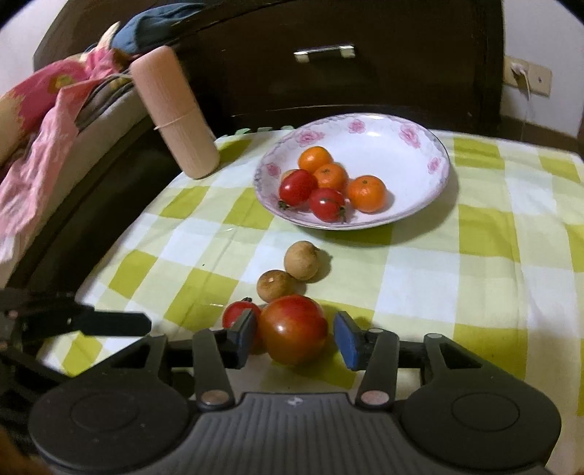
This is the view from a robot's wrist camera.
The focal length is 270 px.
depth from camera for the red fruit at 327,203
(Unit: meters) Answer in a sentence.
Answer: The camera is separated from the red fruit at 327,203 by 0.209 m.
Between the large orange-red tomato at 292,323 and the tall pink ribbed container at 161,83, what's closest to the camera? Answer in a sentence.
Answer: The nearer to the camera, of the large orange-red tomato at 292,323 and the tall pink ribbed container at 161,83, is the large orange-red tomato.
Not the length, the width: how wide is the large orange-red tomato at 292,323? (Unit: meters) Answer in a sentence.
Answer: The width across the large orange-red tomato at 292,323 works out to 0.034 m.
